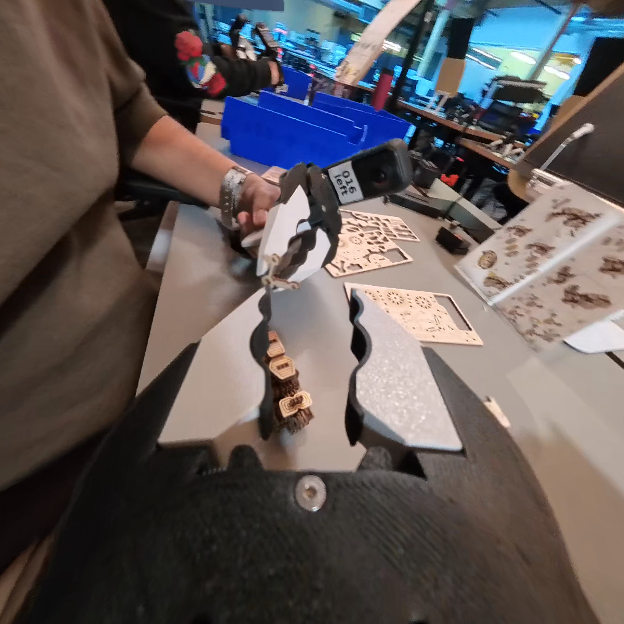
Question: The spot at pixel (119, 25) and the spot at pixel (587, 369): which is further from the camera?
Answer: spot at pixel (119, 25)

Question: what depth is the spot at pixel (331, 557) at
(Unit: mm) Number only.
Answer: 42

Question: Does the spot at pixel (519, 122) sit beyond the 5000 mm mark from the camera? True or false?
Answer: false

